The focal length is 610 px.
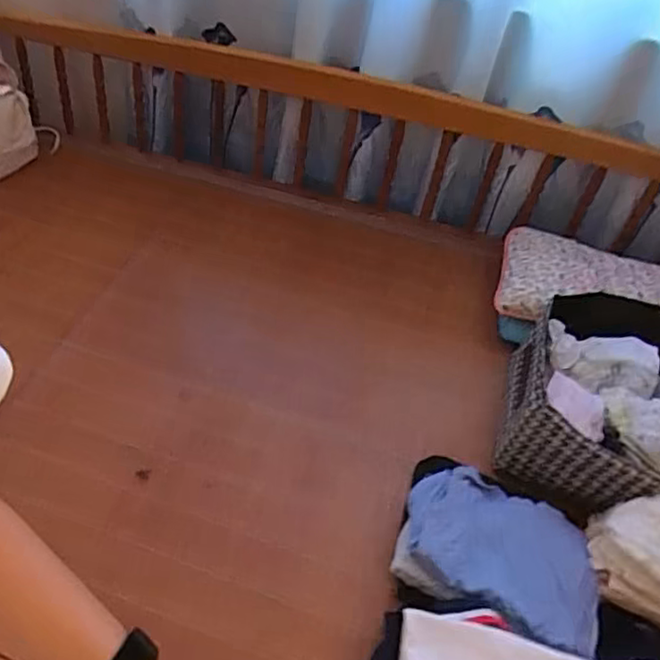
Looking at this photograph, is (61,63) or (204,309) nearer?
(204,309)

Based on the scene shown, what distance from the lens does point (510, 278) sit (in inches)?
50.16

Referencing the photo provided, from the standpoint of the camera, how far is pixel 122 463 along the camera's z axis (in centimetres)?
99.3

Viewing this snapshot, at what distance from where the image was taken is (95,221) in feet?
4.466

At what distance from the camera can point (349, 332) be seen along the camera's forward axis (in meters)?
1.301

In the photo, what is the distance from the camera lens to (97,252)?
130.5 centimetres

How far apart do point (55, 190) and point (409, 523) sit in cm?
111.5

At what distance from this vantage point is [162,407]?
108.4 cm

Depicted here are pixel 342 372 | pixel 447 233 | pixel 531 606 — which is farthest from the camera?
pixel 447 233

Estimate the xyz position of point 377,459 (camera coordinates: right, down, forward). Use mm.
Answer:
(79, 216, 1063)

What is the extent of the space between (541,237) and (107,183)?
1.017m

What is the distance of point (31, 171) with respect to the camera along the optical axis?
1492mm

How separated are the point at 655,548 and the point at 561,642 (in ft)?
0.574

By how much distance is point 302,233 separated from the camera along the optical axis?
144.2 cm

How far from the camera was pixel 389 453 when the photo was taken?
1.072 m

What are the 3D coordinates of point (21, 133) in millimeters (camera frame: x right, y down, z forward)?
(-741, -470, 1394)

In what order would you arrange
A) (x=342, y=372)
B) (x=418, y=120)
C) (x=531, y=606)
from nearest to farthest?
1. (x=531, y=606)
2. (x=342, y=372)
3. (x=418, y=120)

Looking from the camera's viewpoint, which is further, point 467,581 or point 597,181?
point 597,181

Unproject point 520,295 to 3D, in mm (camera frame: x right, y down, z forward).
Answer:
(374, -70, 1236)

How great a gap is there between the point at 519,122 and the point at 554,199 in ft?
0.719

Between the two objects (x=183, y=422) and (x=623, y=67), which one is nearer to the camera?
(x=183, y=422)

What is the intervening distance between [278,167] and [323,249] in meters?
0.341

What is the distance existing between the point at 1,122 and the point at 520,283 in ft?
3.989
